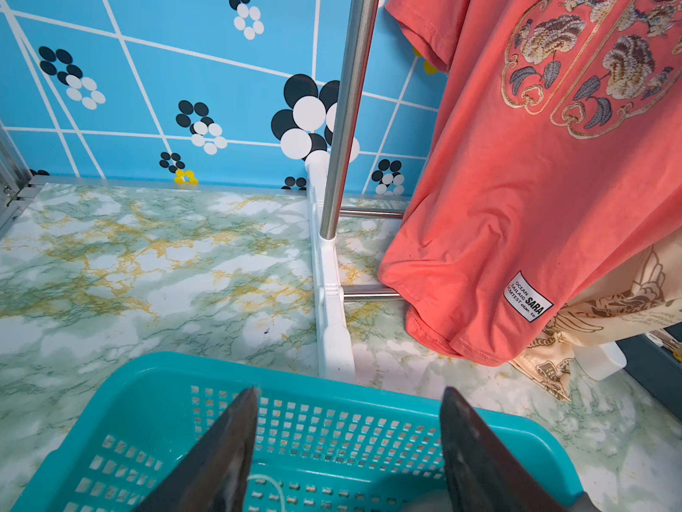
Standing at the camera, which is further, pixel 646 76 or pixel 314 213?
pixel 314 213

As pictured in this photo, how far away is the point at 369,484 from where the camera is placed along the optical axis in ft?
0.925

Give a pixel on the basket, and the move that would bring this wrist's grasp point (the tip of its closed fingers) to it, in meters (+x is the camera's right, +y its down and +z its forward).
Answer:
(168, 381), offset (-0.129, 0.041, 0.120)

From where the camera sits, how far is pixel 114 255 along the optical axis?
1.229ft

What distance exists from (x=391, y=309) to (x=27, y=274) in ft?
1.478

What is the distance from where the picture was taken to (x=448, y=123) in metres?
0.372

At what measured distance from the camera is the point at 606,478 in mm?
333

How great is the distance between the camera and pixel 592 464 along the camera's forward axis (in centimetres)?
34.0

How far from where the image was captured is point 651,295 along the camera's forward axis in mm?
309

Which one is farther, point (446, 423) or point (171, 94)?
point (171, 94)

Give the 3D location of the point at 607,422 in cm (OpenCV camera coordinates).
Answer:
(34.3, 20.0, 37.6)

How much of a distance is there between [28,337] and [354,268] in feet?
1.240

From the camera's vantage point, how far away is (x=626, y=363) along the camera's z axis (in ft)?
1.279

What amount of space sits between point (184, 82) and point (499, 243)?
487mm

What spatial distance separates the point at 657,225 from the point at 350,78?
31.3 cm

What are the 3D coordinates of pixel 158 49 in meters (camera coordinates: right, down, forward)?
(-0.249, -0.263, 0.377)

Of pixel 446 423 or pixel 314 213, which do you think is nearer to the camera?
pixel 446 423

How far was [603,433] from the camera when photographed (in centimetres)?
36.6
